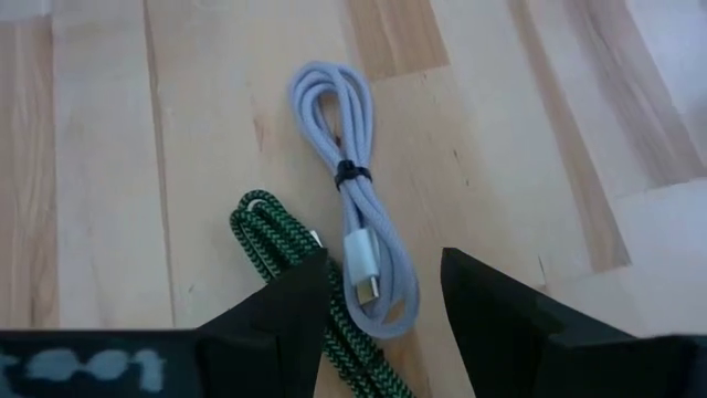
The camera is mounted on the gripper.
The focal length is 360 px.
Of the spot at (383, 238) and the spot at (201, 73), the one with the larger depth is the spot at (201, 73).
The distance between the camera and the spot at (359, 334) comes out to 12.6 centimeters.
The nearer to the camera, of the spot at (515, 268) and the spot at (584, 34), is the spot at (515, 268).
